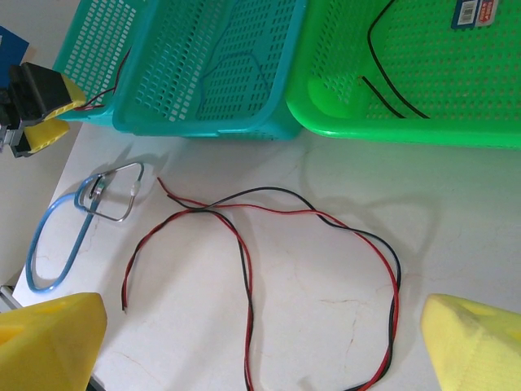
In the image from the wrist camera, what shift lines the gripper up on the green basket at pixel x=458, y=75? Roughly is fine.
right by 19cm, up by 4cm
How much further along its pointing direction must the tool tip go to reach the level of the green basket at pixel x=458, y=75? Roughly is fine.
25cm
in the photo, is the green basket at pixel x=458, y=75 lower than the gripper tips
no
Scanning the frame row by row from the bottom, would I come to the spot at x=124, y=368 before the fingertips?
yes
